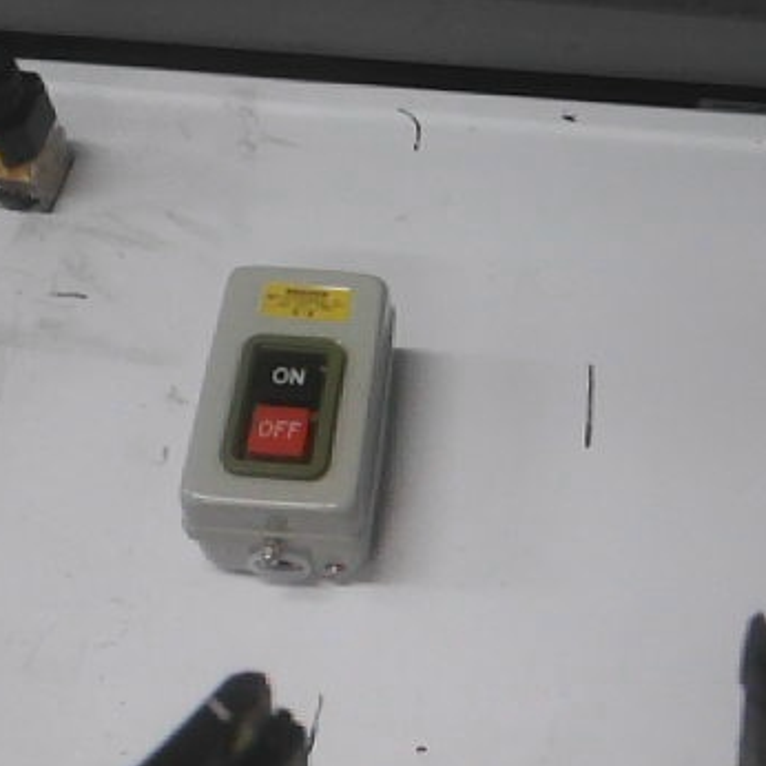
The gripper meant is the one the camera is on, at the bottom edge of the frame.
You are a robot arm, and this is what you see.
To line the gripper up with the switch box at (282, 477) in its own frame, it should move 0.069 metres left and 0.054 metres down.
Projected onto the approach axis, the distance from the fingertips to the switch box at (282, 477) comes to 0.208 metres.
